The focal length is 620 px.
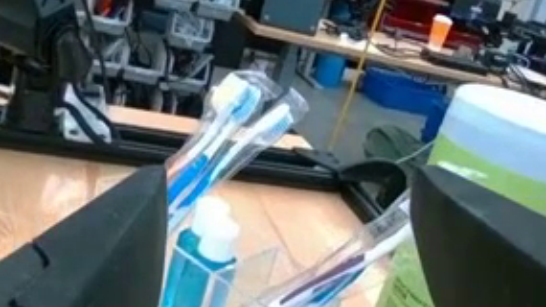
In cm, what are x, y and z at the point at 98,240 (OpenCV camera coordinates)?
(-2.1, 1.0, 7.5)

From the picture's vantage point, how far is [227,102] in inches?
17.08

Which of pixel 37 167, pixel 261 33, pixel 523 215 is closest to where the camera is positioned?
pixel 523 215

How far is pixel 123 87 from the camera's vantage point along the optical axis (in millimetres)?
2260

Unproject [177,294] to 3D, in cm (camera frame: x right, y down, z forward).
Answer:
(-6.2, 8.9, 40.6)

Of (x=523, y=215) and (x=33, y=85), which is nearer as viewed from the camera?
(x=523, y=215)

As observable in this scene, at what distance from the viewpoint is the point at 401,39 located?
293.0cm

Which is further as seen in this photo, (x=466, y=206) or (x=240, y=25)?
(x=240, y=25)

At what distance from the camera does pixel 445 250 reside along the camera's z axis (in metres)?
0.096

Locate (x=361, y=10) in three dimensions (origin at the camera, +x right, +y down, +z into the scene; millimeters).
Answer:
(452, -743, 3182)

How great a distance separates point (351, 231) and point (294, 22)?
173.9 cm

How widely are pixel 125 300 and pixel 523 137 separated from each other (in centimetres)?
33.5

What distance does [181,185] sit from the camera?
447 millimetres

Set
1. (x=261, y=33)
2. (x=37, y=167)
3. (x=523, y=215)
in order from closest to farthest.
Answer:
(x=523, y=215)
(x=37, y=167)
(x=261, y=33)

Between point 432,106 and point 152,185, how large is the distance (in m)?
3.824

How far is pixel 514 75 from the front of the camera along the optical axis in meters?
2.748

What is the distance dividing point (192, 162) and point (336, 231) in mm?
265

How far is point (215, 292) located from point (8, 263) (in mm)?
330

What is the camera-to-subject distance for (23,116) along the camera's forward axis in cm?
62.0

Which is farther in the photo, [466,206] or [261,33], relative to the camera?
[261,33]

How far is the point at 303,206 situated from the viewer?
2.304 ft

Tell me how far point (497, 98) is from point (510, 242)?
0.356 m

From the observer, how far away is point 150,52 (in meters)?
2.283
